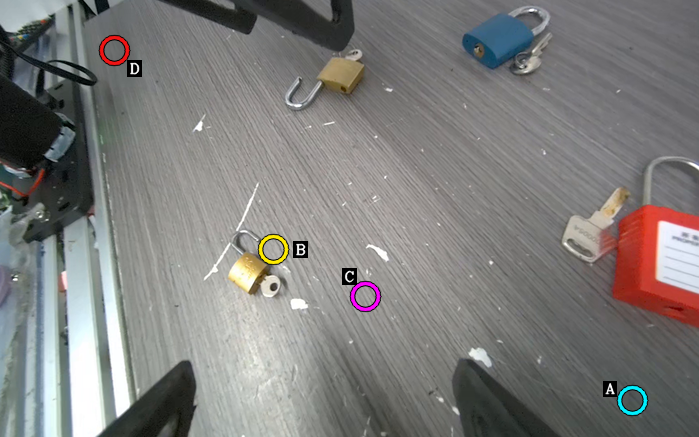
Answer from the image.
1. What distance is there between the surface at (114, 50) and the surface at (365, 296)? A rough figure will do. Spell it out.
Forty-three centimetres
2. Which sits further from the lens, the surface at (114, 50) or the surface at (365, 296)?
The surface at (114, 50)
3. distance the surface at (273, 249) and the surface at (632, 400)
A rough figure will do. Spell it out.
Twenty centimetres
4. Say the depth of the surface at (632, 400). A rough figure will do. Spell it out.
Fourteen centimetres
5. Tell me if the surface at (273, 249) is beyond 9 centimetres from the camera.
Yep
